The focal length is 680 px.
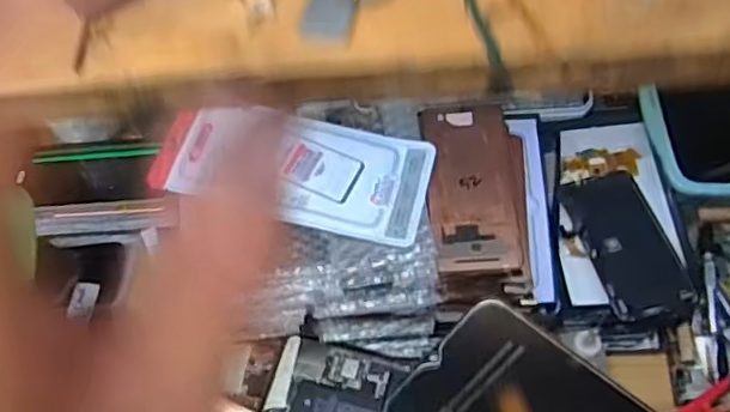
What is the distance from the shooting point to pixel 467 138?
577 millimetres

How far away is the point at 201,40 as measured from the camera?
9.10 inches

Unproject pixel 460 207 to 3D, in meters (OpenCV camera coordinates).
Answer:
(0.076, 0.001, 0.545)

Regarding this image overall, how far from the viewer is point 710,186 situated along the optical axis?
0.557 meters

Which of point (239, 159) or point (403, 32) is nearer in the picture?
point (403, 32)

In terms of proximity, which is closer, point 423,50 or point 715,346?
point 423,50

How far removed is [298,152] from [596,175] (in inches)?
10.52

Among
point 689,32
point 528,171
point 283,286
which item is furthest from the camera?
point 528,171

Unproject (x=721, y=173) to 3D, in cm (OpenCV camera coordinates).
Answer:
(29.9, -2.8, 56.9)

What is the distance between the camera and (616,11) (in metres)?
0.222

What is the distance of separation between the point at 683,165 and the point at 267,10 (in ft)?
1.520

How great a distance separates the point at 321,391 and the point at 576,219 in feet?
0.840

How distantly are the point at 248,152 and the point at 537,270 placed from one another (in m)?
0.242

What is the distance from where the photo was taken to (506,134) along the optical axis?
0.578m

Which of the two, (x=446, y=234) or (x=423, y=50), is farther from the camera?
(x=446, y=234)

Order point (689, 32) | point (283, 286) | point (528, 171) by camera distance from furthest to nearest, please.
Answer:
point (528, 171), point (283, 286), point (689, 32)

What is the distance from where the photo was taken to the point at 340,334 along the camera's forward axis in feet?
1.794

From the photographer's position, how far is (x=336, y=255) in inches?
19.68

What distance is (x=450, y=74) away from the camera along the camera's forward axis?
0.728ft

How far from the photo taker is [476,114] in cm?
58.1

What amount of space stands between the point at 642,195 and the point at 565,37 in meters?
0.409

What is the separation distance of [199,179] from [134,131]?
240 mm

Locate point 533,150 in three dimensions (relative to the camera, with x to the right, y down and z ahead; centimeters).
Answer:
(14.1, -4.7, 56.9)
